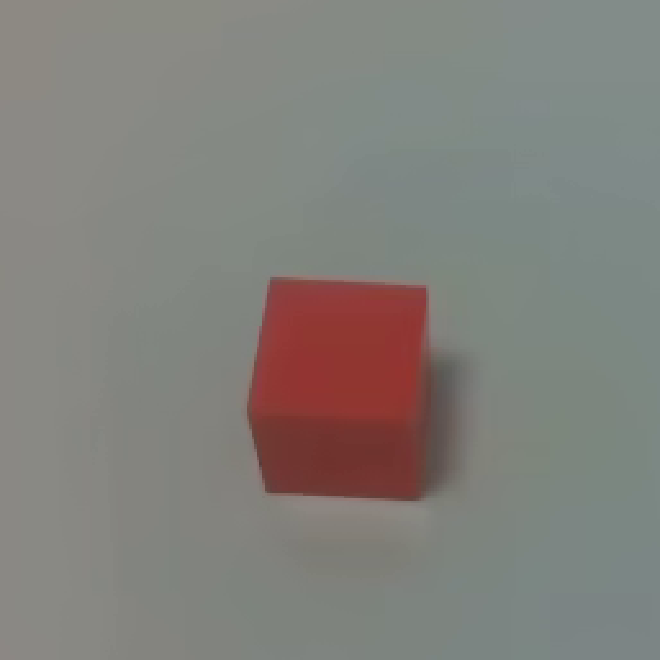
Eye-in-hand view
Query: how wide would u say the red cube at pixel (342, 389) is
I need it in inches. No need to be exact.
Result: 2 inches
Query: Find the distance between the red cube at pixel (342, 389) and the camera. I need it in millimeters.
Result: 376 millimeters
